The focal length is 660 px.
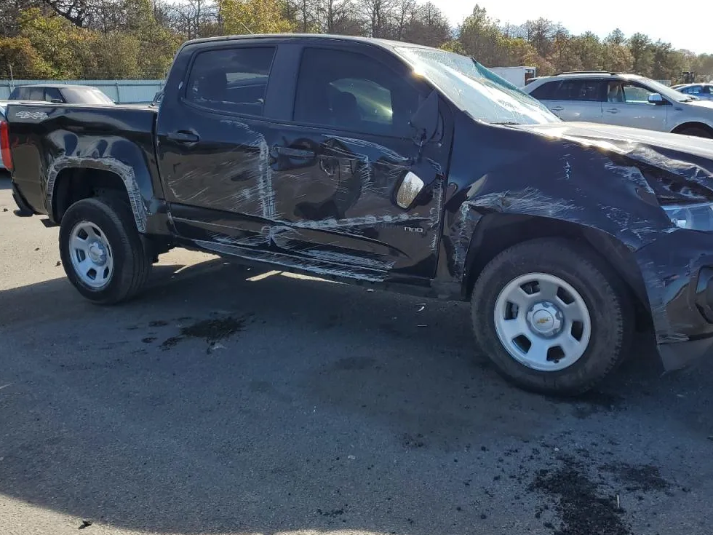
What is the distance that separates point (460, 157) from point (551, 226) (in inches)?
26.1

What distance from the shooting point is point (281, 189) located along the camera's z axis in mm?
4505

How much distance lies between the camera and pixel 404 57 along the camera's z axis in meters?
4.22

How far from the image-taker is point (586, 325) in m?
3.62

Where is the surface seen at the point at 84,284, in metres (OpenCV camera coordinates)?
(-2.28, 0.13, 5.67)

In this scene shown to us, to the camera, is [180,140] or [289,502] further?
[180,140]

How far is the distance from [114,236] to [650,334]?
420 cm

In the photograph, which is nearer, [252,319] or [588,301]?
[588,301]

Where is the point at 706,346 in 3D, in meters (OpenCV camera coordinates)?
(1.95, 0.44, 3.63)

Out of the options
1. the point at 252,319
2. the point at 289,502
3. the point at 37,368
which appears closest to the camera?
the point at 289,502

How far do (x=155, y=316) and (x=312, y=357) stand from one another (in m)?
1.60

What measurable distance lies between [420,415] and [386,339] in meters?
1.15

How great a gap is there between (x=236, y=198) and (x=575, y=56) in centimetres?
4874

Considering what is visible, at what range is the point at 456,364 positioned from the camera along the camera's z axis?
4.33 metres

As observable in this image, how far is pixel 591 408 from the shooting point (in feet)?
12.2

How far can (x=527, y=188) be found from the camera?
3.64 m

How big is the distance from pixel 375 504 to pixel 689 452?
1.61 metres

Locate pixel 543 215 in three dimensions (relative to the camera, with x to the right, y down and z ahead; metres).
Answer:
(1.04, -0.29, 3.60)

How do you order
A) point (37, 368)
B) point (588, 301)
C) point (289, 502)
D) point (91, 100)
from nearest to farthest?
point (289, 502)
point (588, 301)
point (37, 368)
point (91, 100)

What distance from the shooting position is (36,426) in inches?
146

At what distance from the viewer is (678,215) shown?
3355mm

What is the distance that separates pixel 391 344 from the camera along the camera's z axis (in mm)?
4702

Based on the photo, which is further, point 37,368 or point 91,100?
point 91,100
